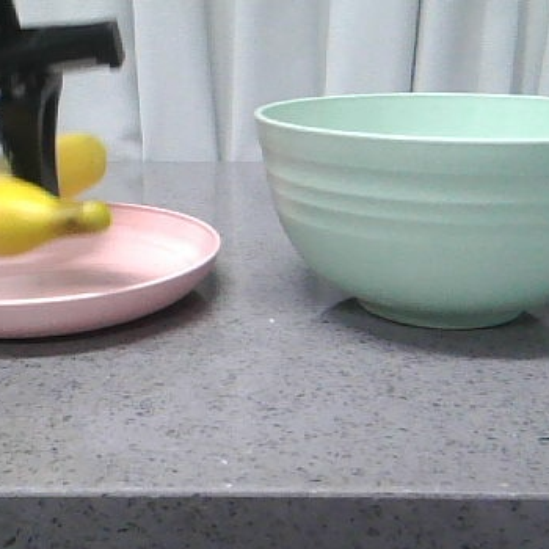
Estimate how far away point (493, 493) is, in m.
0.250
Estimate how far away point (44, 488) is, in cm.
25.1
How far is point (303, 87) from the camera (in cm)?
82.0
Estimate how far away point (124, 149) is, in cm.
83.3
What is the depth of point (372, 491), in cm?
25.1
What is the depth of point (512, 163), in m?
0.292
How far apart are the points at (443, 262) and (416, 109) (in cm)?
19.0
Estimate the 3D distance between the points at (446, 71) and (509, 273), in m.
0.558
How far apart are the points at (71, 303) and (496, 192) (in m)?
0.181
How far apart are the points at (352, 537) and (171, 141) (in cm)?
65.6
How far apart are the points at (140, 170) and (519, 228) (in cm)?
60.0
